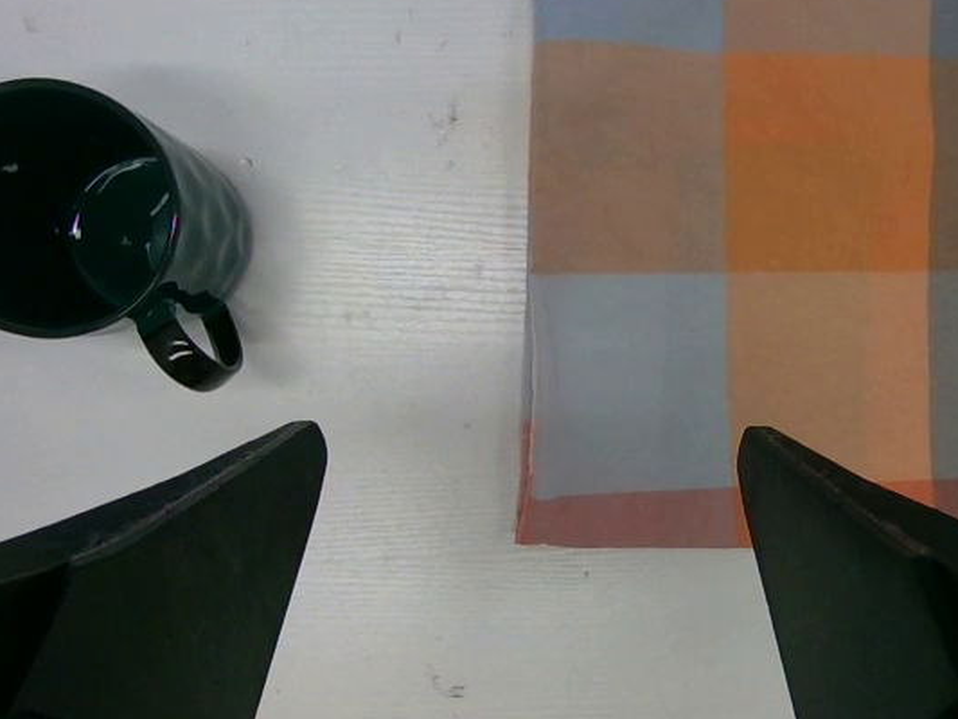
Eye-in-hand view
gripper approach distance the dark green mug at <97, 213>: 0.16 m.
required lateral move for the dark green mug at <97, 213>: Left.
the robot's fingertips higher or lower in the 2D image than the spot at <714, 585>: Higher.
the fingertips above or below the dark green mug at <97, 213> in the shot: Below.
